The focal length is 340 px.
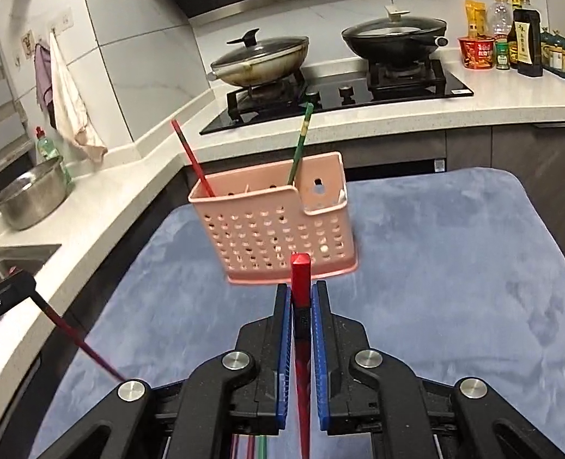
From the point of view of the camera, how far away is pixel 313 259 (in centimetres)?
43.3

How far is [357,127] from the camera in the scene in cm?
72.7

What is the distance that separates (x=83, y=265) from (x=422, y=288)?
0.558 meters

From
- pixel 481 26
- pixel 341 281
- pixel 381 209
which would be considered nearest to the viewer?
pixel 341 281

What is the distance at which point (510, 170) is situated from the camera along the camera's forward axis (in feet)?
2.318

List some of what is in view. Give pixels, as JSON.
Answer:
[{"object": "bright red chopstick", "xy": [302, 368]}]

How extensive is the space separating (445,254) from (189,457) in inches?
17.02

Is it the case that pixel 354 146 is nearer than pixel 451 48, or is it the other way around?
pixel 354 146

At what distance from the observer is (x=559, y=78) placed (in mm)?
724

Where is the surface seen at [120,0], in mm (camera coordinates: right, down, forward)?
(-512, -687, 767)

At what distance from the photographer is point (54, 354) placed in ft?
1.493

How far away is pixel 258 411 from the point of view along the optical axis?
6.7 cm

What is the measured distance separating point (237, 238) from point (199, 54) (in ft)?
3.738

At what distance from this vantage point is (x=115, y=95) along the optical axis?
80.4 centimetres

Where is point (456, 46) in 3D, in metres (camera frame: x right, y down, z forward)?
(0.654, -0.689, 1.015)

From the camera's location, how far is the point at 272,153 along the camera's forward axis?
2.685 ft

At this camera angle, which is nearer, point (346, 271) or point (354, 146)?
point (346, 271)

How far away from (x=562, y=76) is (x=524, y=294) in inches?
36.55
